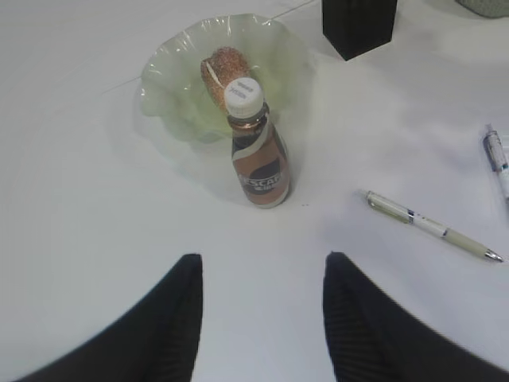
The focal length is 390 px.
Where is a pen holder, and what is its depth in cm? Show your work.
Position in the image: (357, 24)
Edges: (322, 30), (393, 30)
Apparent span = 393 − 322 = 71 px
Real span ≈ 9.7 cm
Distance from the camera = focal length × real span / apparent span = 390 × 9.7 / 71 = 53.3 cm
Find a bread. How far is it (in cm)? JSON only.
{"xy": [219, 64], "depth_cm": 49.1}
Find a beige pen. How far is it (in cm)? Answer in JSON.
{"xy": [433, 227], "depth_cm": 39.3}
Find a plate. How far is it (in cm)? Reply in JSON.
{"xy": [167, 88], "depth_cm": 53.3}
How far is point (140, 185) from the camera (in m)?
0.495
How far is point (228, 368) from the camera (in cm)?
36.9
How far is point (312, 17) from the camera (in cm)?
60.0
